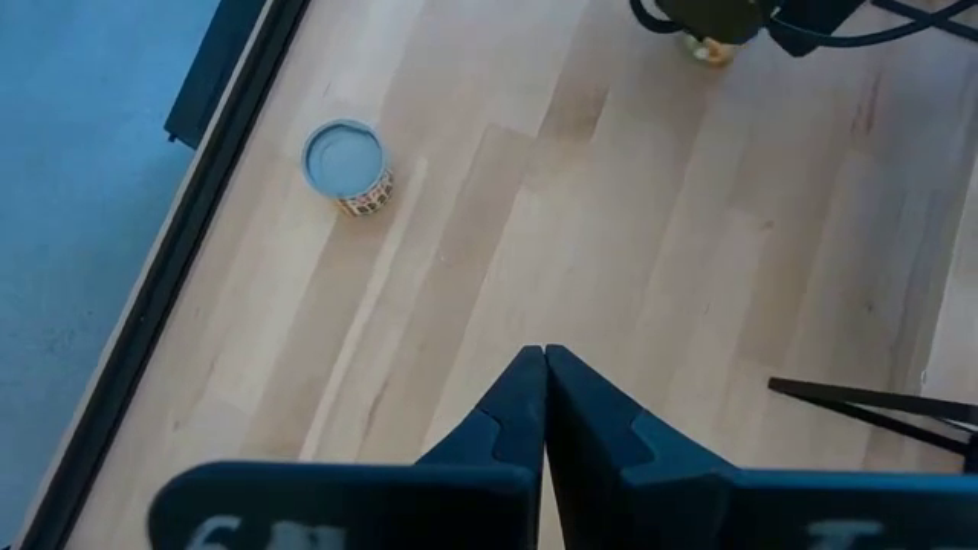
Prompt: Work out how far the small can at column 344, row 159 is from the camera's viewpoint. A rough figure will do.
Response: 39 centimeters

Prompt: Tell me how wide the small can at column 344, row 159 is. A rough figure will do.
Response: 8 centimeters

